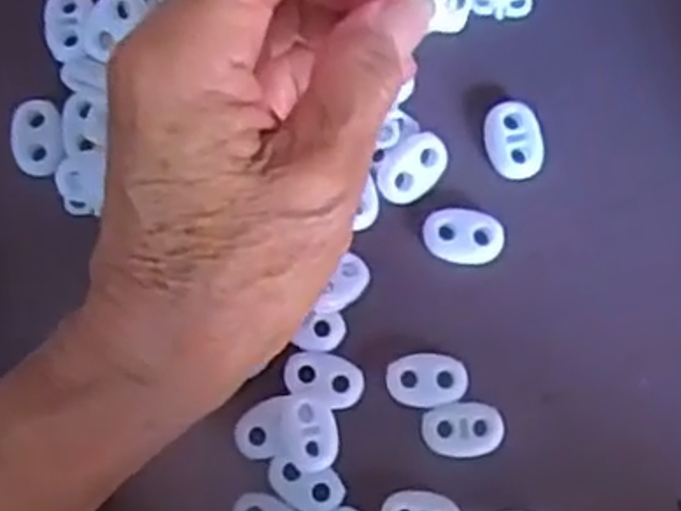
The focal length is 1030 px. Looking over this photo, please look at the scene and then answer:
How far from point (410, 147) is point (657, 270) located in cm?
8.0

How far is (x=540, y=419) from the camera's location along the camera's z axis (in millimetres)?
305

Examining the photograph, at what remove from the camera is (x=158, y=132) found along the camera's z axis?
225mm

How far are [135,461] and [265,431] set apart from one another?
0.056 m

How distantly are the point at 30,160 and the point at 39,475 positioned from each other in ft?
0.358

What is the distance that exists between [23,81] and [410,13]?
0.120m

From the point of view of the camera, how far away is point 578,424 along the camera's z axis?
30.5 centimetres

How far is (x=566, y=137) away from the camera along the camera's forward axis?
31.9cm

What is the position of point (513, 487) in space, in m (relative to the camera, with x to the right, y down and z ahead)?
(0.050, 0.067, 0.301)

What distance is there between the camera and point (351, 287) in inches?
11.91

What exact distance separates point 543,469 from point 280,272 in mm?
114

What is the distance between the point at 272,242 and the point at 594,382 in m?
0.122

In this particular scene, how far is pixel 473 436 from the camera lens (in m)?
0.298

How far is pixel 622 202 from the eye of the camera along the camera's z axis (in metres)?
0.317

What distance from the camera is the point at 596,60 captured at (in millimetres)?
326

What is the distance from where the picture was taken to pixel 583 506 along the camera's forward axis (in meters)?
0.300

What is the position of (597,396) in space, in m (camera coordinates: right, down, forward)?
(0.073, 0.041, 0.307)

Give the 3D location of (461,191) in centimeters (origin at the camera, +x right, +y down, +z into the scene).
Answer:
(3.4, -1.8, 31.2)
